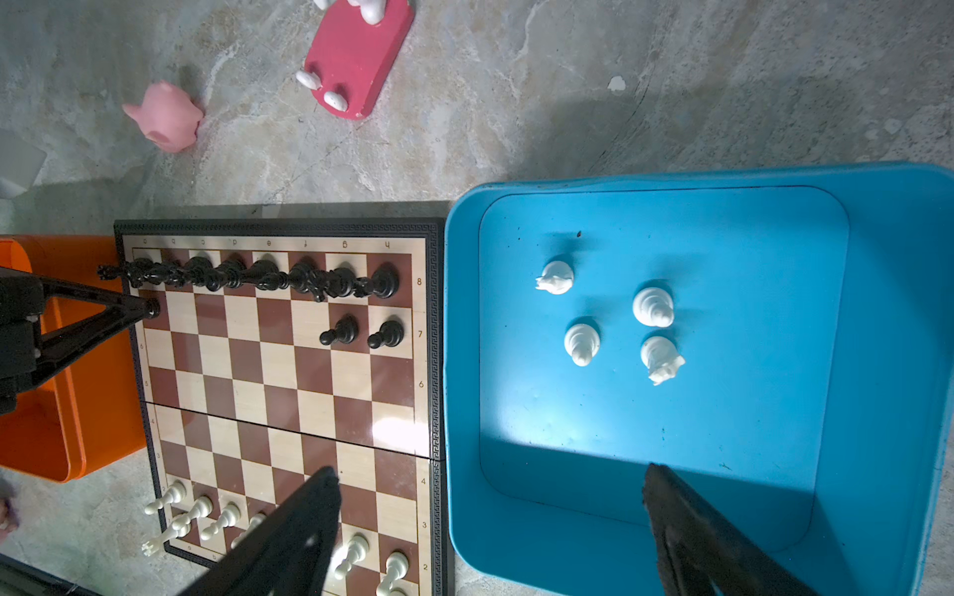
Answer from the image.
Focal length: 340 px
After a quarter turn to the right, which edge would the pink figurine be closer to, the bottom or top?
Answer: Top.
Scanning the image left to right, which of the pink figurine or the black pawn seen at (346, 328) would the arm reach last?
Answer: The black pawn.
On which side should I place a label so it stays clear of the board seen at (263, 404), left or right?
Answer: Right.
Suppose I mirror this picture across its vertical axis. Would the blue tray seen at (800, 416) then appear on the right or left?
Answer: Left.
